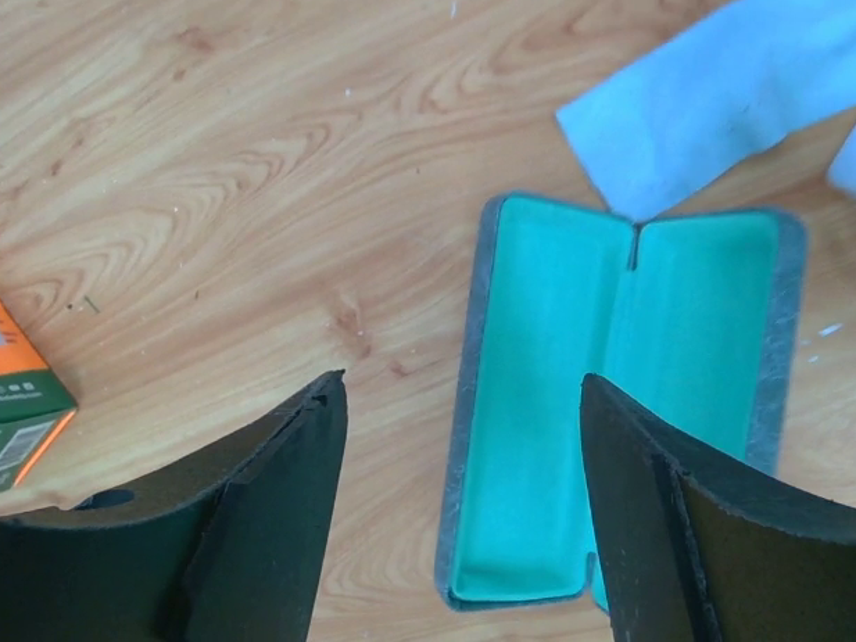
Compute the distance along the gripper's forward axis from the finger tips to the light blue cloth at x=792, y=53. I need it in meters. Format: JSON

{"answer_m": 0.147}

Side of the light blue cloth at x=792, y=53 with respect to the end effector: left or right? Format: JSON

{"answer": "right"}

